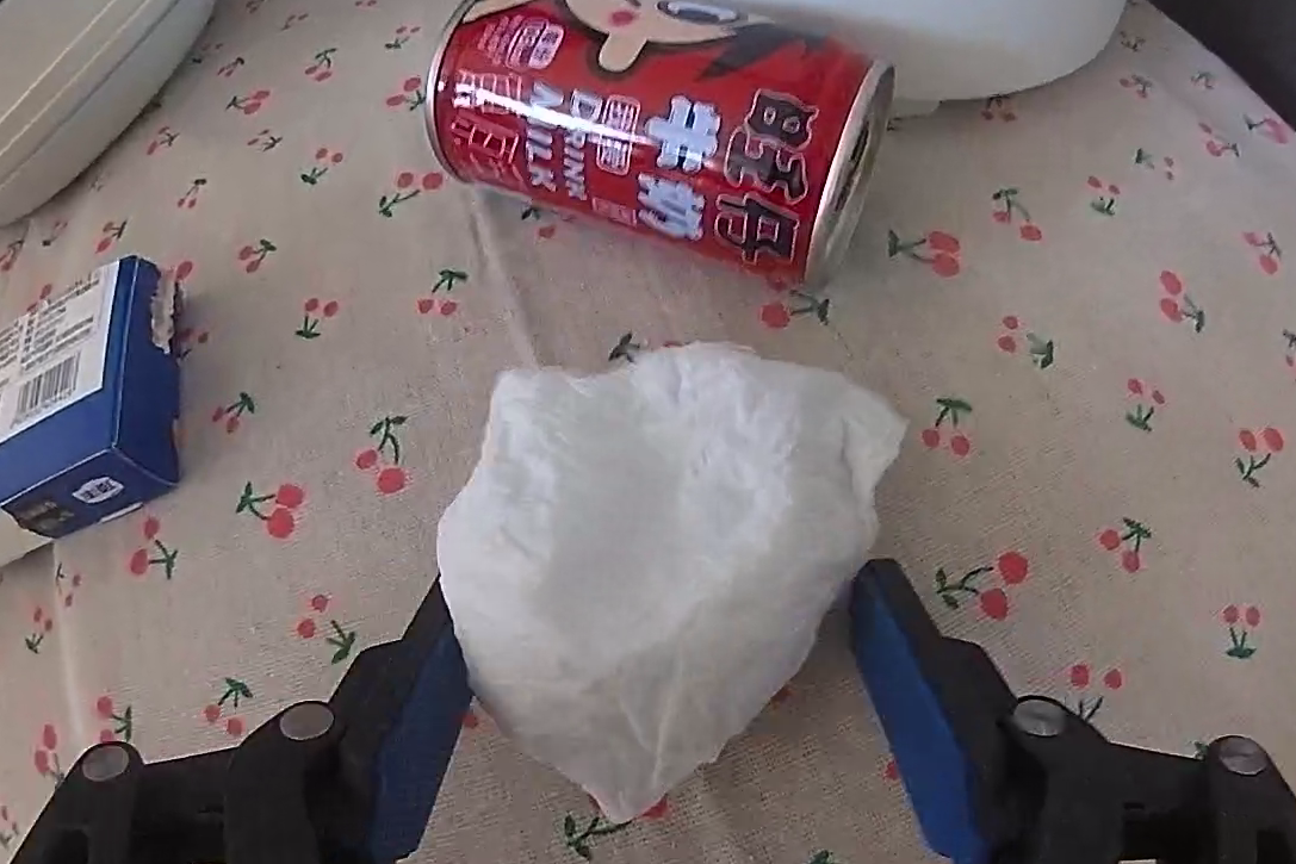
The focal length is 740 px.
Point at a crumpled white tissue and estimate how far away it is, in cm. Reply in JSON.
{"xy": [665, 505], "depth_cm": 10.3}
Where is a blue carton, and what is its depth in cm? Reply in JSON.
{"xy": [57, 410], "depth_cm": 12.3}
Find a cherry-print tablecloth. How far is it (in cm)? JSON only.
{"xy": [1203, 505], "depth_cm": 12.2}
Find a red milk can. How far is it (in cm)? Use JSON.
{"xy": [655, 136], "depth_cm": 12.2}
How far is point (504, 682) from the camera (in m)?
0.093
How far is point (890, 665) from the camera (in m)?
0.095
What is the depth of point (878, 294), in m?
0.151
